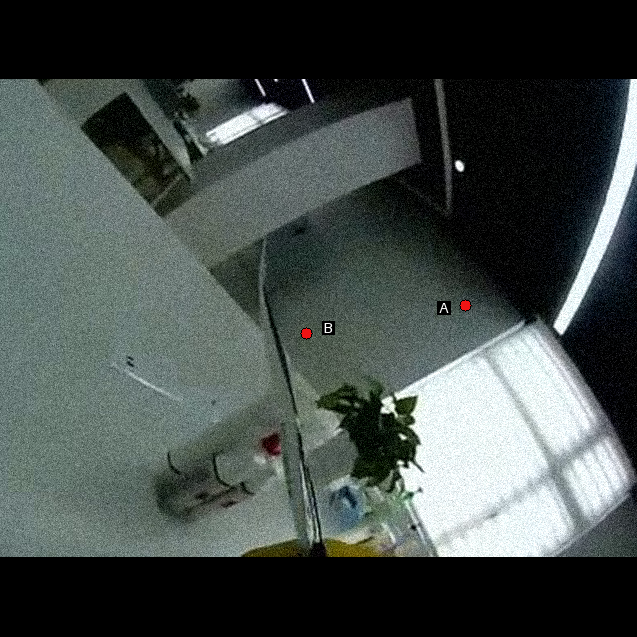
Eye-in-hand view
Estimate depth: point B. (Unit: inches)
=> About 116.7 inches
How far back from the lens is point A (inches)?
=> About 108.8 inches
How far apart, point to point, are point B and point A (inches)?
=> About 55.1 inches
